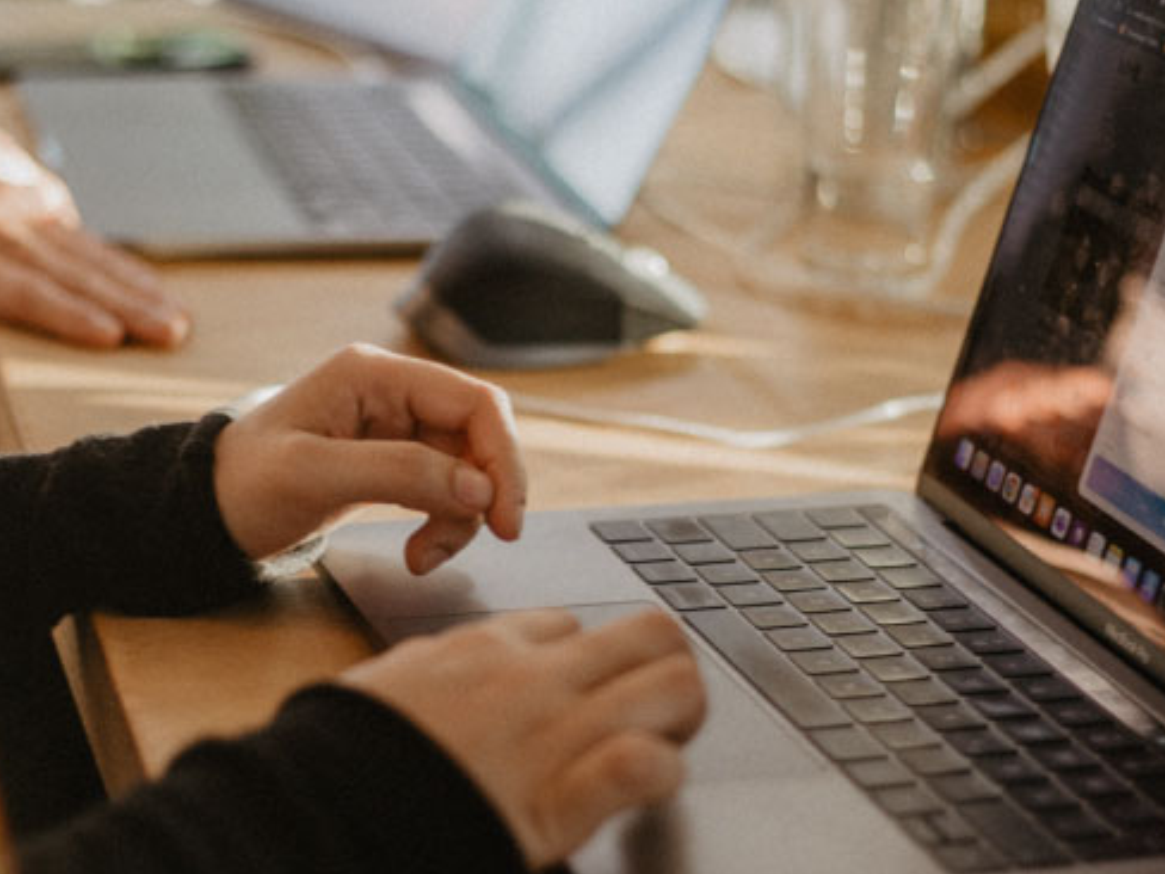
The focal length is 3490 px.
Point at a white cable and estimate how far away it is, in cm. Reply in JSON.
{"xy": [729, 433], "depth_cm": 113.3}
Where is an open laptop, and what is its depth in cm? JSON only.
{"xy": [516, 70], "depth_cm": 140.9}
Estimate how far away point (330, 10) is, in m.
1.598
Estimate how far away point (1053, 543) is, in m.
1.008
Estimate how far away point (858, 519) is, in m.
1.053
